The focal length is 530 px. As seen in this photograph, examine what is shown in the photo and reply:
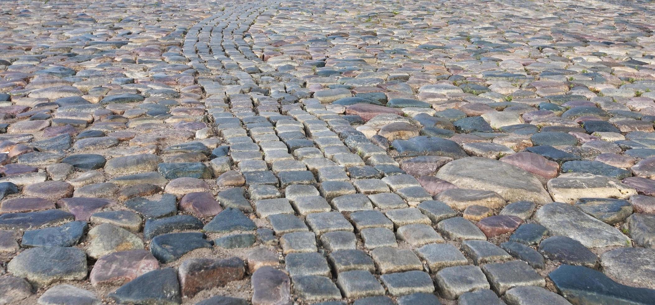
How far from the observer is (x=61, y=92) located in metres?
4.13

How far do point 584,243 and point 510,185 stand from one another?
0.54 metres

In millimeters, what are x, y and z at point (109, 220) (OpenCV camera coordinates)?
(-881, 275, 2152)

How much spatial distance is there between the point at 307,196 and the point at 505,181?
99 centimetres

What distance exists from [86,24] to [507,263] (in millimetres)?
7621

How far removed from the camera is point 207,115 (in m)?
3.73

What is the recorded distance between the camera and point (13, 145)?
297cm

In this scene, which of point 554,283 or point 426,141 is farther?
point 426,141

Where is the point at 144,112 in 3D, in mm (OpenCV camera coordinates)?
(-1286, -278, 3729)

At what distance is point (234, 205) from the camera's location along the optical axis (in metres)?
2.36

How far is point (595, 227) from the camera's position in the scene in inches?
86.4

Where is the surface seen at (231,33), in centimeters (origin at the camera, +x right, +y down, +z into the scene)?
(-134, -166, 738)

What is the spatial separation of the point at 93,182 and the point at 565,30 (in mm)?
7173

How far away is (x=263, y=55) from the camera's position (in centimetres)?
587

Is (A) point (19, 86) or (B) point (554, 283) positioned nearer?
(B) point (554, 283)

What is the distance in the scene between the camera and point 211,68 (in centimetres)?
519

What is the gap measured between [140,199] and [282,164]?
30.6 inches

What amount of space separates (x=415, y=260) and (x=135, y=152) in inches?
69.6

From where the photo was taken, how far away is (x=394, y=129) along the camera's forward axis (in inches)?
134

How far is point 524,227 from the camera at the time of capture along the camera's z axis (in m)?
2.19

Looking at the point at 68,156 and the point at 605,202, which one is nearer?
the point at 605,202

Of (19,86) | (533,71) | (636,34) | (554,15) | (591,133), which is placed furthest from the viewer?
(554,15)

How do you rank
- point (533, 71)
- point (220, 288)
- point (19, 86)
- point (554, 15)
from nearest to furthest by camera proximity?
point (220, 288), point (19, 86), point (533, 71), point (554, 15)
